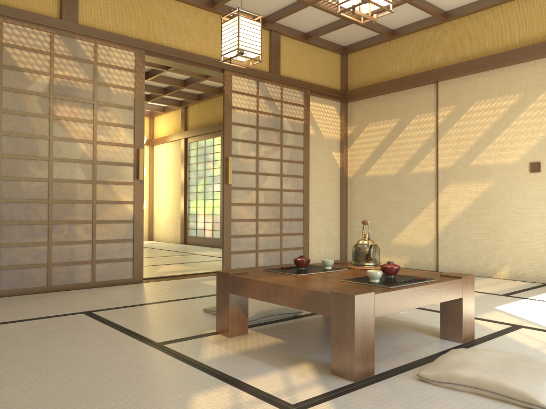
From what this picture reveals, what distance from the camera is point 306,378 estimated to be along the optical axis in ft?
6.38

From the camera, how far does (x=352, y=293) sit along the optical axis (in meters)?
1.94

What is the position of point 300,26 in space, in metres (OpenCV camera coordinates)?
(0.35, -2.21, 5.87)

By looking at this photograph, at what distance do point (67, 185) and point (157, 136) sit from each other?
7.06 m

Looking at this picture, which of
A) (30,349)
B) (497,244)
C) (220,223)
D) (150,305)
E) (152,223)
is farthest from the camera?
(152,223)

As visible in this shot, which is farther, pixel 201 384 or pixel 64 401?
pixel 201 384

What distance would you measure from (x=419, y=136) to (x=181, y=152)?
223 inches

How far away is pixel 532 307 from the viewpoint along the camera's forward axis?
3418 millimetres

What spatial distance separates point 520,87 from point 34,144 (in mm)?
4673

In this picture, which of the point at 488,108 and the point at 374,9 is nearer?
the point at 374,9

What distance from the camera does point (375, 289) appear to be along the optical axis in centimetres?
211

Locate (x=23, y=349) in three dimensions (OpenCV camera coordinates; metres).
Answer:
(-1.23, 0.72, 2.34)

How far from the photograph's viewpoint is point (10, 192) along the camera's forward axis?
3.83 meters

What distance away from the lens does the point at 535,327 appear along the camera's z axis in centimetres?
282

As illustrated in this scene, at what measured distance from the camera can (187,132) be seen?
9.78 meters

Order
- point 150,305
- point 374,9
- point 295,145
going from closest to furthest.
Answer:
point 374,9
point 150,305
point 295,145

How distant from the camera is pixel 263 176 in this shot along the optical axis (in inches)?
219

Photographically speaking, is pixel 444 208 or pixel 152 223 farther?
pixel 152 223

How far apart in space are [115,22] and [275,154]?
2.24m

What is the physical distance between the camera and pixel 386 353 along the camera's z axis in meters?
2.29

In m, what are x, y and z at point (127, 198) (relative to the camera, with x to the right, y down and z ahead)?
(-1.38, -0.06, 4.48)

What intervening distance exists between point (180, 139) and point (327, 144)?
15.2ft

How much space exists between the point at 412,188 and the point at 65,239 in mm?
3953
